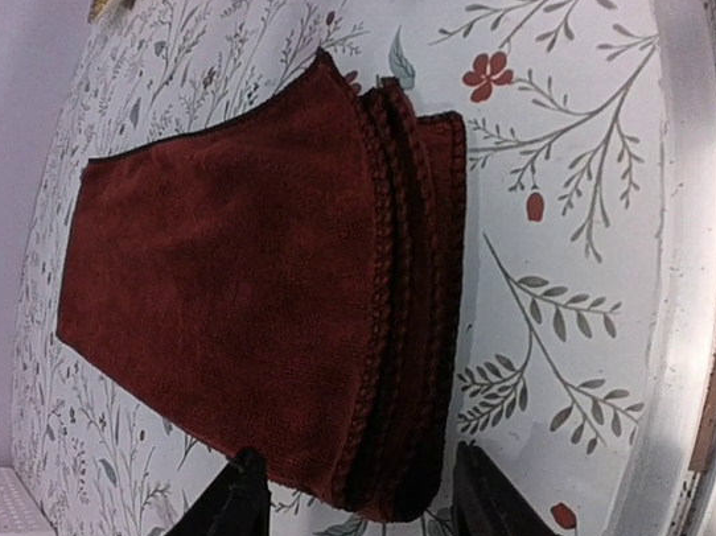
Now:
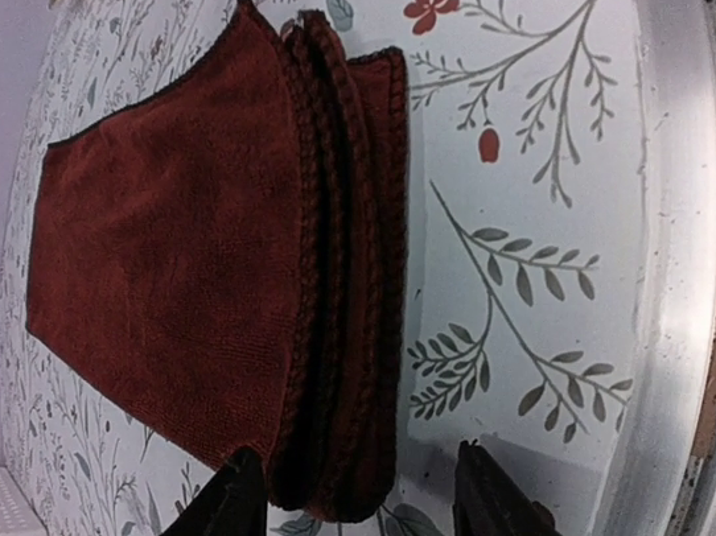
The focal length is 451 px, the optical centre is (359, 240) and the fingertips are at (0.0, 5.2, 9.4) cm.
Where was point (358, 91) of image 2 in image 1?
[427, 153]
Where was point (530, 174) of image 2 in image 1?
[568, 234]
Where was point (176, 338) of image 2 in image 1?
[237, 357]
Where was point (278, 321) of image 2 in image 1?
[347, 347]
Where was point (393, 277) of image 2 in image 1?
[451, 314]
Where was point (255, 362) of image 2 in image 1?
[320, 382]
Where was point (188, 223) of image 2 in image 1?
[254, 253]
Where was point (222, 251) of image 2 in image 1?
[291, 282]
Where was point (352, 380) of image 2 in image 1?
[411, 399]
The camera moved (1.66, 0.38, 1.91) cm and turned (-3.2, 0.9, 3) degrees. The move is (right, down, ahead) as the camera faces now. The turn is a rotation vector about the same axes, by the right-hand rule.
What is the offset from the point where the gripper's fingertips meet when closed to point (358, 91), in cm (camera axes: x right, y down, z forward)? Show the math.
Same point in image 1: (427, 153)
Lens distortion: small
Without the rotation = (427, 153) rotated by (3.2, -0.9, -3) degrees = (415, 123)
Disparity in x = 415 - 358 = 57 px
Pixels from centre = 415 - 359 = 56 px
Depth = (focal length * move right - pixels from centre * move ahead) / disparity = (451 * 1.66 - 56 * 1.91) / 57 = (748.66 - 106.96) / 57 = 641.7 / 57 = 11.3 cm
Right of the camera ~ 0.0 cm
Down from the camera ~ -3.9 cm
From the fingertips = (right, down, depth) - fingertips = (0.0, -3.9, 11.3) - (0.0, 5.2, 9.4) = (0.0, -9.1, 1.9) cm
If I closed now, would that point be between the fingertips? no
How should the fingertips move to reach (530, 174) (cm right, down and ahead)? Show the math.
Same point in image 1: (568, 234)
Lens distortion: too large to triangulate
Depth by eye ~ 9.6 cm
Right of the camera ~ 3.8 cm
Down from the camera ~ -1.5 cm
From the fingertips = (right, down, depth) - fingertips = (3.8, -1.5, 9.6) - (0.0, 5.2, 9.4) = (3.8, -6.7, 0.2) cm
If I closed now, would that point be between the fingertips? no
